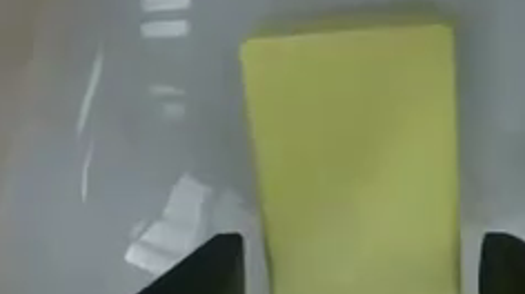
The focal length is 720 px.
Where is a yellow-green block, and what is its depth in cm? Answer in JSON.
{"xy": [354, 206], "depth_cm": 9.9}
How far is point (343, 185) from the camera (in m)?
0.10
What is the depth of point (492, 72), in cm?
12.2
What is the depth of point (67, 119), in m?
0.13
